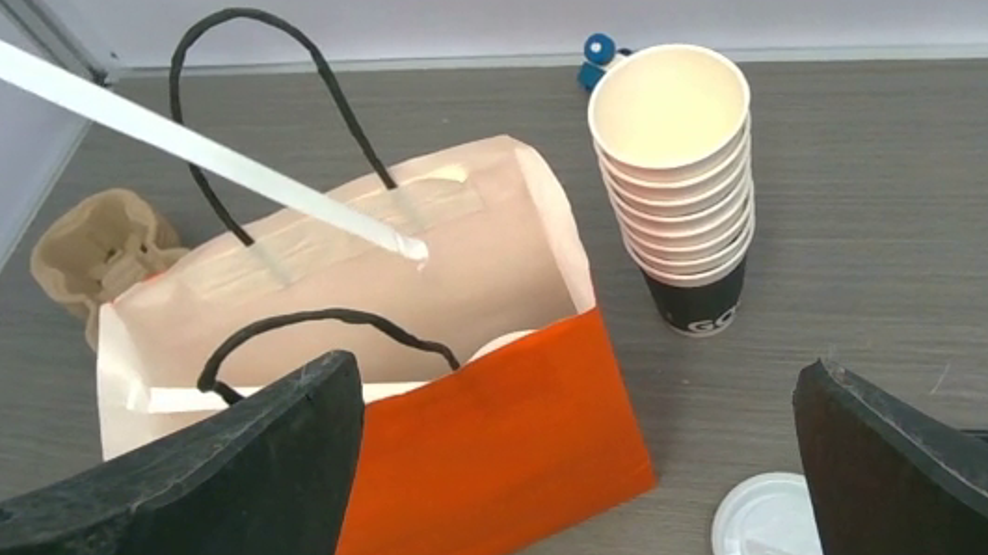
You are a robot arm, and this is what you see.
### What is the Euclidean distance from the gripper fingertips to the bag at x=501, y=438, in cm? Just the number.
25.7

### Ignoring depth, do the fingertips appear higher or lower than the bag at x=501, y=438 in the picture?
higher

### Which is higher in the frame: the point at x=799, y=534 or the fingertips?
the fingertips

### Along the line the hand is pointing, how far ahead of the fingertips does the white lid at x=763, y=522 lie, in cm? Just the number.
13.3

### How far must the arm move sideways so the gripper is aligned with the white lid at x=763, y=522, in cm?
11.5 to the right

